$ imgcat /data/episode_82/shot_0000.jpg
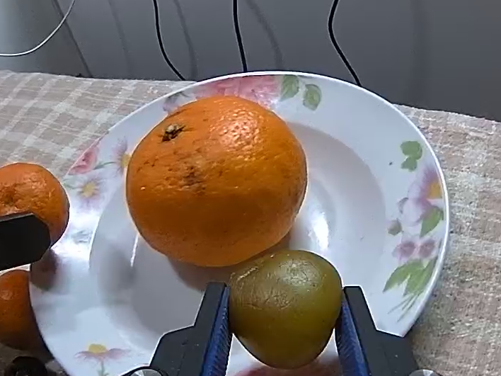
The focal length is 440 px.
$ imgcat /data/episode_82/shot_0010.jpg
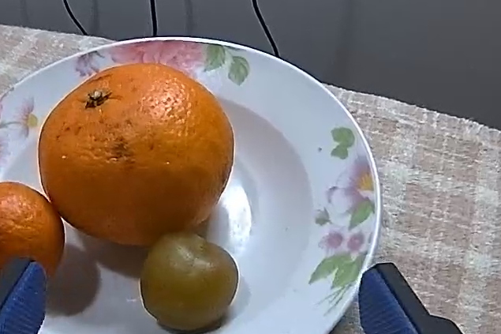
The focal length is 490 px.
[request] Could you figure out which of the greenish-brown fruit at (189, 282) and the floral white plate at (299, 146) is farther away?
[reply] floral white plate
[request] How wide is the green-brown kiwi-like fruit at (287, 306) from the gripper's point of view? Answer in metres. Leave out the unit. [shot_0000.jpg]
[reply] 0.029
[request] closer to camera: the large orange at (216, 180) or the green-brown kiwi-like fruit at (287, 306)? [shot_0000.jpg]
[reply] green-brown kiwi-like fruit
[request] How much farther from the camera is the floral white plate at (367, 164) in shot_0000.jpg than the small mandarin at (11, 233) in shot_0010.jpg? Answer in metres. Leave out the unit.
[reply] 0.044
